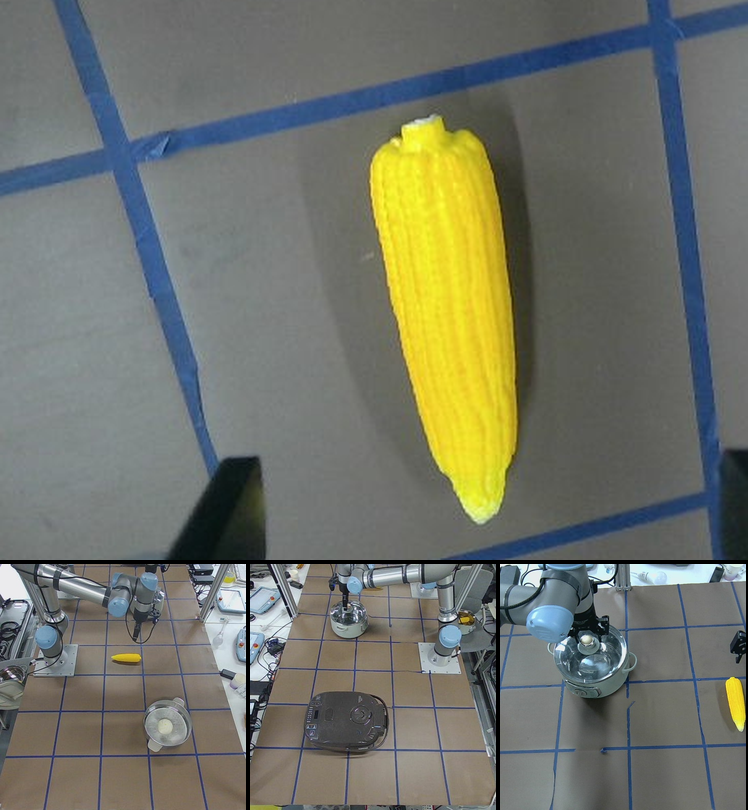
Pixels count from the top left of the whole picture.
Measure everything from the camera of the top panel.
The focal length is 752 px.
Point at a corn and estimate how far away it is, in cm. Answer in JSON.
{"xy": [444, 324], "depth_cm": 29.9}
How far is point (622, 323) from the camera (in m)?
0.357
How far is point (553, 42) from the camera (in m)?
0.320
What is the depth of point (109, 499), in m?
0.351
